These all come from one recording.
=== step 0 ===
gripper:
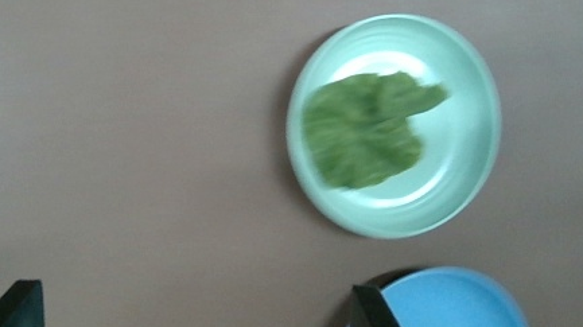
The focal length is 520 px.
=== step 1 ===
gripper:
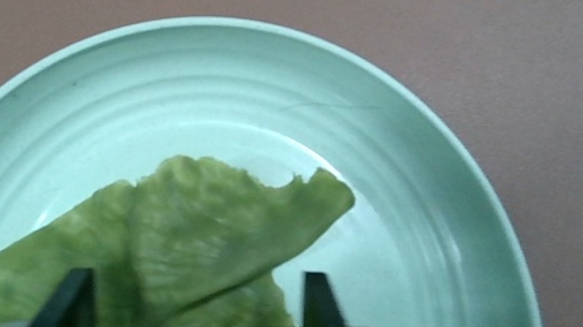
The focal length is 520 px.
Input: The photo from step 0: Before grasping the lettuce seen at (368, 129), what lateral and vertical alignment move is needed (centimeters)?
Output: right: 13.4, up: 1.9
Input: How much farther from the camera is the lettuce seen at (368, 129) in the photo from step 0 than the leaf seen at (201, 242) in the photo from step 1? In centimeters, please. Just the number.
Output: 30.3
